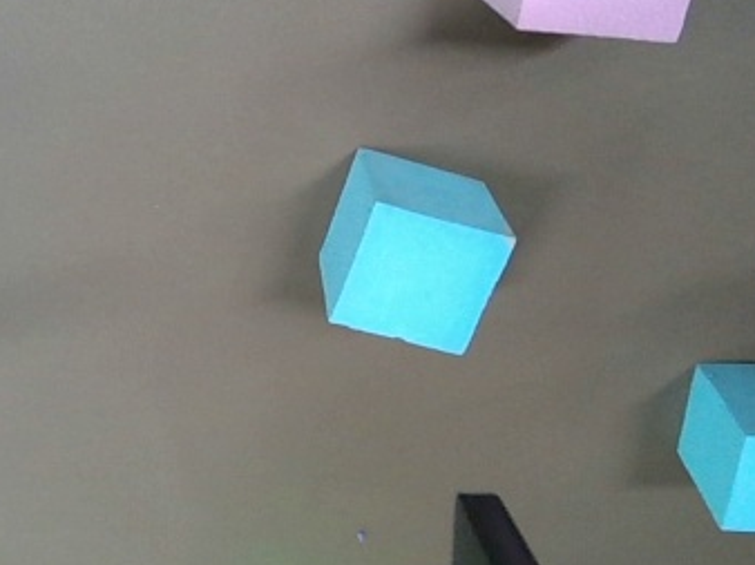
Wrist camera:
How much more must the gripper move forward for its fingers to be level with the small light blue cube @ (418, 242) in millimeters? Around 188 mm.
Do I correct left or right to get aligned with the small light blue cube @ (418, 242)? Right.
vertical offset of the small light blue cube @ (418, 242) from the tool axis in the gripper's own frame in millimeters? 32 mm up.
